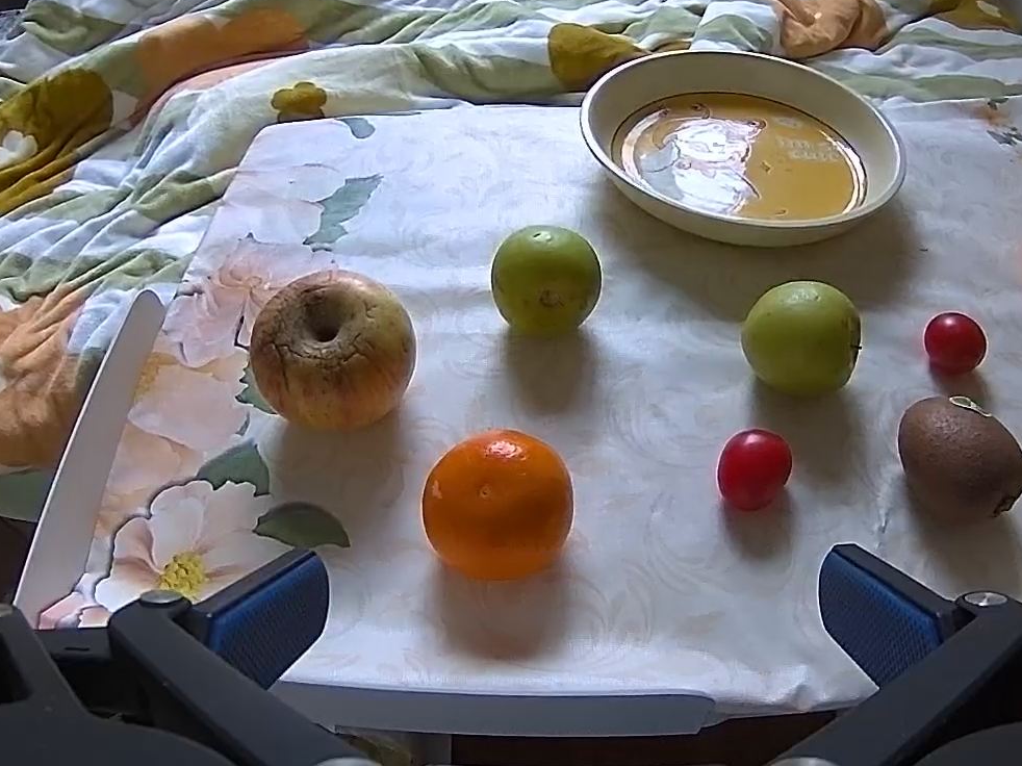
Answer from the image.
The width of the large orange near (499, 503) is 55 millimeters.
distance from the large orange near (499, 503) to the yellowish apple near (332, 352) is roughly 91 millimeters
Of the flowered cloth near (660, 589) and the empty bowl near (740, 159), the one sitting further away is the empty bowl.
